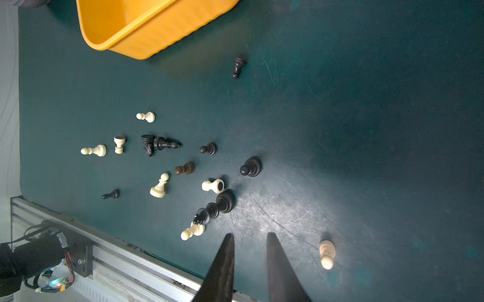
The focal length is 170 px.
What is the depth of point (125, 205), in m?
0.315
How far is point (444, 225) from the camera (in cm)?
14.8
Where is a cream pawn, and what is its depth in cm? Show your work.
Position in the image: (327, 254)
Edge pixels: (326, 240), (329, 269)
Apparent size = sqrt((329 - 326)^2 + (269 - 240)^2) = 29 px
Actual size: about 2.7 cm
Depth = focal length * actual size / apparent size = 170 * 2.7 / 29 = 15.8 cm
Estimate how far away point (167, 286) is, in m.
0.274
